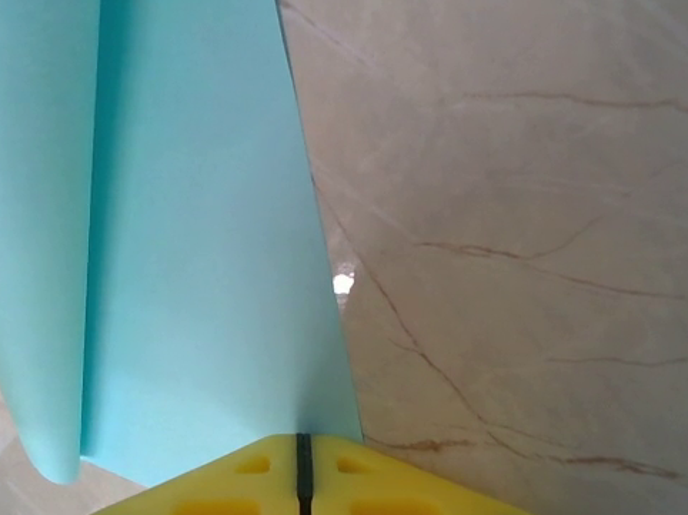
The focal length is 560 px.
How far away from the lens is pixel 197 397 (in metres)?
0.10

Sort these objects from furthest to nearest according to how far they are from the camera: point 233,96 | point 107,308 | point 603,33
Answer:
point 107,308 → point 233,96 → point 603,33

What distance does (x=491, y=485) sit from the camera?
0.08 meters

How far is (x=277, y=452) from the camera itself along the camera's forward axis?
3.21 inches

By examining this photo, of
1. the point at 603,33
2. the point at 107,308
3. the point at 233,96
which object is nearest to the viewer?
the point at 603,33

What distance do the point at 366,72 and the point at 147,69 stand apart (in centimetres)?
3.2

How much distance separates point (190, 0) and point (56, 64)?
0.76 inches

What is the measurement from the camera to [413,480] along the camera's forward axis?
0.07 metres

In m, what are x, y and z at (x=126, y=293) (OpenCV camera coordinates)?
(-0.039, 0.006, 0.097)

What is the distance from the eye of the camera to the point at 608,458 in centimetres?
6.6

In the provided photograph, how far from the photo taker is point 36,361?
0.336ft

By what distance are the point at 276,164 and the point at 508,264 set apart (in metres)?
0.03

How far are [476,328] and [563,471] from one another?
2.1 centimetres

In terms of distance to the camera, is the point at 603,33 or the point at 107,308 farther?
the point at 107,308

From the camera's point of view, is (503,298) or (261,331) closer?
(503,298)

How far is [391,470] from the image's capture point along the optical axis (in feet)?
0.25

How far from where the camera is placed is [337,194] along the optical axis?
0.07 meters

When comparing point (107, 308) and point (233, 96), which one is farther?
point (107, 308)

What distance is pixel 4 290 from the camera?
0.09 m

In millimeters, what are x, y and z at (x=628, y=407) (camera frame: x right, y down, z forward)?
(30, 16, 62)

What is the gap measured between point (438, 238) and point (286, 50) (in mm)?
28

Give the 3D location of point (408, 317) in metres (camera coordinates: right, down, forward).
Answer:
(0.008, 0.008, 0.072)
